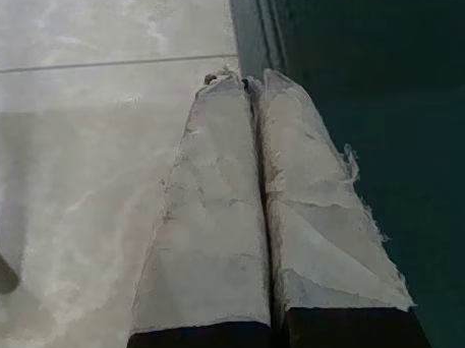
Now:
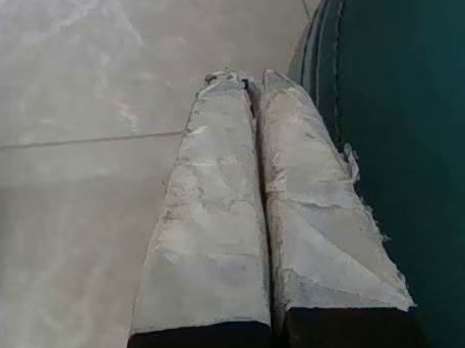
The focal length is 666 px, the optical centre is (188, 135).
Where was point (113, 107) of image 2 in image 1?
[139, 25]
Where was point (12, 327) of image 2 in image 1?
[42, 262]
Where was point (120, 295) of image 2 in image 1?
[153, 231]
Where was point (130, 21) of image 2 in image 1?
out of view
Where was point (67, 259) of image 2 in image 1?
[96, 192]
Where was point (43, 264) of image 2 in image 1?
[71, 196]
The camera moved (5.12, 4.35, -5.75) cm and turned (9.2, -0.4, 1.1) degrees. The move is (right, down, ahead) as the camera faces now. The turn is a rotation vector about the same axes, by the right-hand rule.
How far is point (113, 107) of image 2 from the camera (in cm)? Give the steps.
In image 1: (139, 25)
Lens distortion: small
Without the rotation = (139, 25) rotated by (-9.2, 0.4, -1.1) degrees = (143, 134)
Parallax in x = 143 - 113 = 30 px
Pixels from centre = 143 - 188 = -45 px
Depth = (focal length × move right - pixels from centre × move ahead) / parallax = (666 × 5.12 - (-45) × (-5.75)) / 30 = (3409.92 - 258.75) / 30 = 3151.17 / 30 = 105.0 cm
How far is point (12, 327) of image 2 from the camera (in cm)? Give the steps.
In image 1: (42, 262)
Lens distortion: small
Without the rotation = (42, 262) rotated by (-9.2, 0.4, -1.1) degrees = (44, 380)
Parallax in y = 380 - 327 = 53 px
Pixels from centre = 380 - 135 = 245 px
Depth = (focal length × move down - pixels from centre × move ahead) / parallax = (666 × 4.35 - 245 × (-5.75)) / 53 = (2897.1 - (-1408.75)) / 53 = 4305.85 / 53 = 81.2 cm
